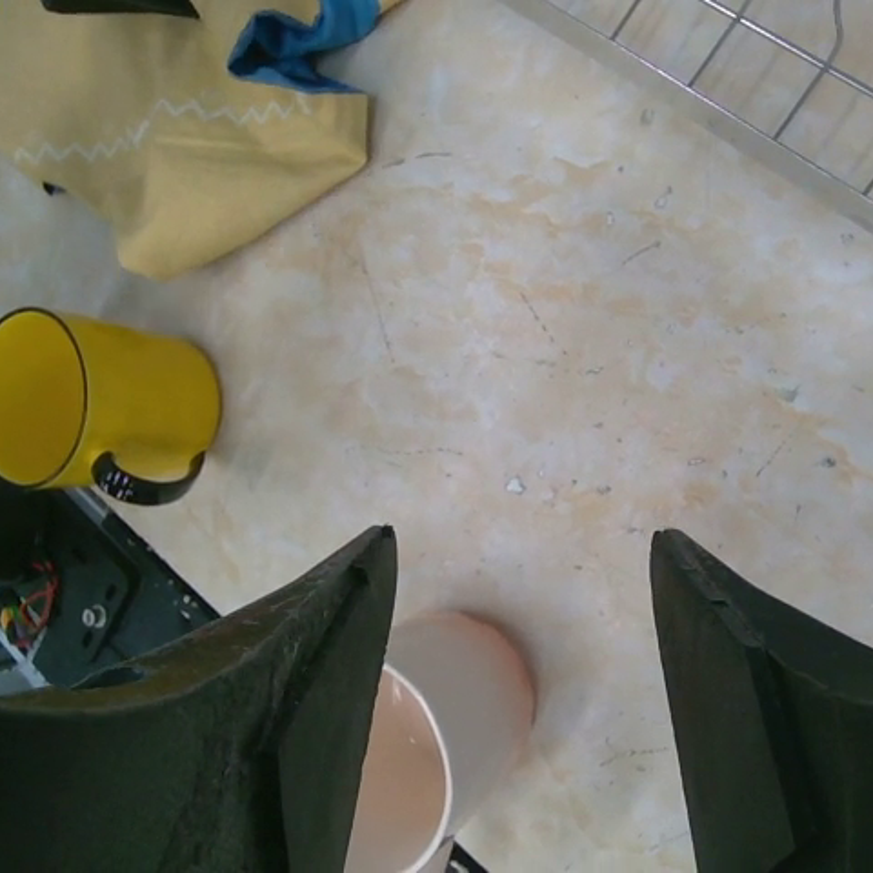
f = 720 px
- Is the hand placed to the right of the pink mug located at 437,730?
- Yep
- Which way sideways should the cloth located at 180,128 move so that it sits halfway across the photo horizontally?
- Right
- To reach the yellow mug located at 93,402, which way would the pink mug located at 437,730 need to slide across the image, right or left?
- Left
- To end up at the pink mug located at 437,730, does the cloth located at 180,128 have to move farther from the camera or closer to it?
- Closer
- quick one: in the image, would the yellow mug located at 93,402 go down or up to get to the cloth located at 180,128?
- Up
